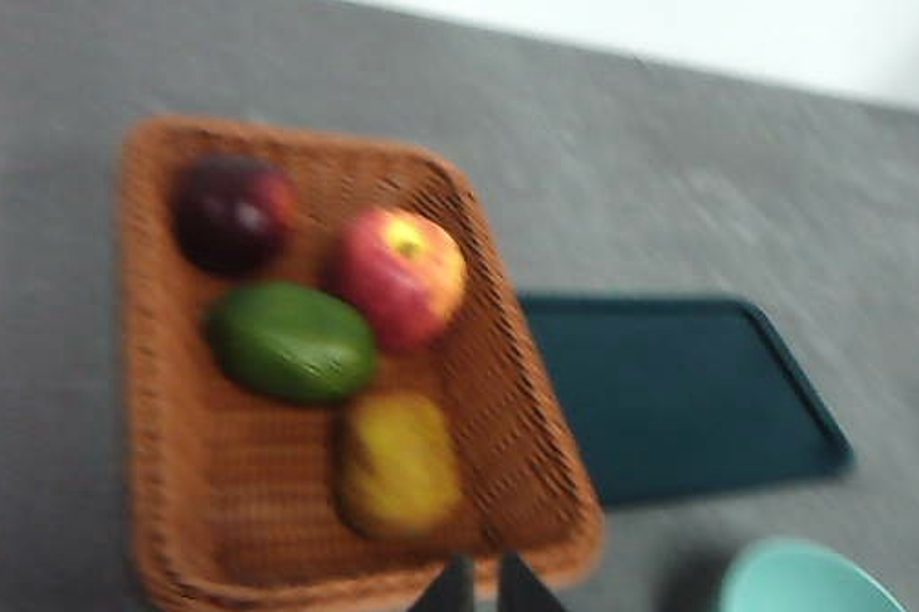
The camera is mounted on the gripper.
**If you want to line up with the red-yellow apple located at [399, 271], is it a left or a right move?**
left

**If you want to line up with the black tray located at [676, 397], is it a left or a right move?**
right

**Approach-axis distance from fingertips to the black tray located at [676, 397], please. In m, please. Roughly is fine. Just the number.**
0.40

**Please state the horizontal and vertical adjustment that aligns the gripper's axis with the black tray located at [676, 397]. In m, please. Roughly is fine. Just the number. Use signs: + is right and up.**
[0.12, -0.13]

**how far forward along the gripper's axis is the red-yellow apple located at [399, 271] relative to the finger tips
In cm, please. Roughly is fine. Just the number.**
31

